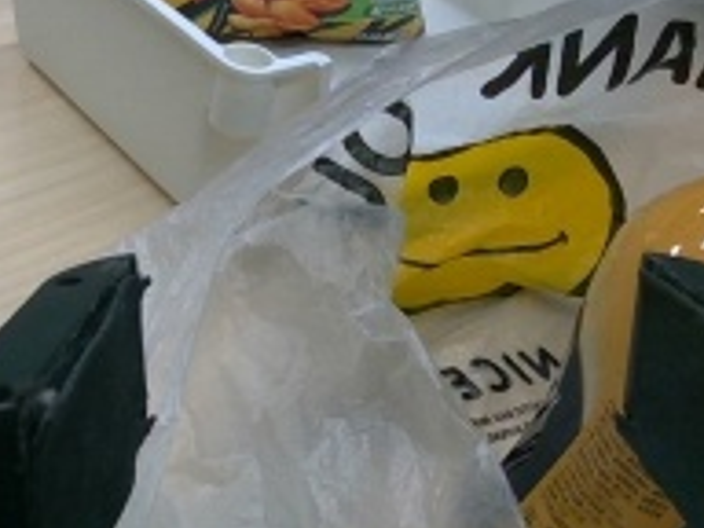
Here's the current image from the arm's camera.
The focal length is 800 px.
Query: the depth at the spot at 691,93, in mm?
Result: The depth is 275 mm.
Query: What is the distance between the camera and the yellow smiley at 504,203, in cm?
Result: Somewhere near 30.1 cm.
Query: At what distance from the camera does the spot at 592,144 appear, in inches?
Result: Looks like 11.4 in.
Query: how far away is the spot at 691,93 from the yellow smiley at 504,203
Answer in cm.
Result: I get 7.4 cm.
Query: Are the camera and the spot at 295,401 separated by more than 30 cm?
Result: Nope
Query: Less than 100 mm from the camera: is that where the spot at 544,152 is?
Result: Nope
